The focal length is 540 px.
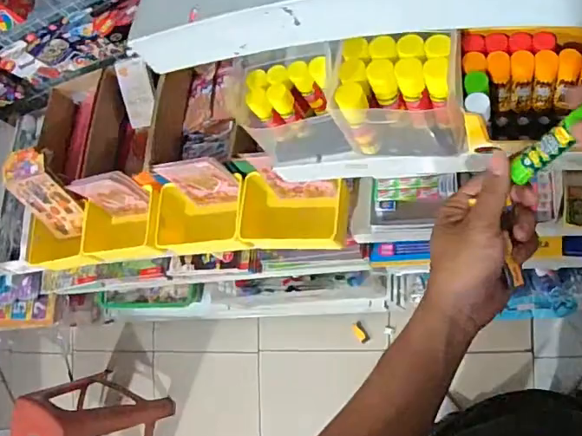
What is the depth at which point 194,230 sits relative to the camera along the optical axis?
0.920 m

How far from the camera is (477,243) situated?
1.218 feet

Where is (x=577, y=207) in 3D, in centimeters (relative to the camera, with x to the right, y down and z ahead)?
(40.9, -2.4, 69.5)

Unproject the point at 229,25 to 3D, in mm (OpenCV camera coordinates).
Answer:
(-44, -120, 322)

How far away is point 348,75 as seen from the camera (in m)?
0.448

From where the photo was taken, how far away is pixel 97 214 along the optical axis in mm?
1042

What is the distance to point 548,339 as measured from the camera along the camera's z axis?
128.3 cm

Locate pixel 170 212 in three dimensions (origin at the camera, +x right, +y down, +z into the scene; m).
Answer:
(-0.213, -0.014, 0.927)

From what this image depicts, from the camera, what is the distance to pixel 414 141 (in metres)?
0.493

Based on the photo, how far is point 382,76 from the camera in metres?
0.439

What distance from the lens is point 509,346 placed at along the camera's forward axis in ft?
4.313

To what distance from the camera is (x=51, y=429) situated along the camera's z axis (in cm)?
130.8
